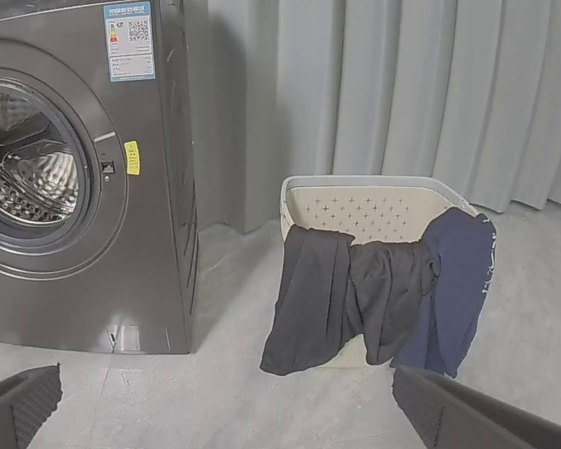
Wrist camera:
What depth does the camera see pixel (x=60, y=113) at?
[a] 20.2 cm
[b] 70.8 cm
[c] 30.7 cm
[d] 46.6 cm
[d] 46.6 cm
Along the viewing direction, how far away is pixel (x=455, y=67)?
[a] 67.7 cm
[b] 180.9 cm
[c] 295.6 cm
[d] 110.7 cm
[d] 110.7 cm
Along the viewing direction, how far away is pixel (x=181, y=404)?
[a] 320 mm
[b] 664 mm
[b] 664 mm
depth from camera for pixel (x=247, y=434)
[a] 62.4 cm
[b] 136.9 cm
[a] 62.4 cm
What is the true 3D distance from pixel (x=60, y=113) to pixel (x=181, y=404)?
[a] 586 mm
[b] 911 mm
[a] 586 mm
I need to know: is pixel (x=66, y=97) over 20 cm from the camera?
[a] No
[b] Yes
[b] Yes
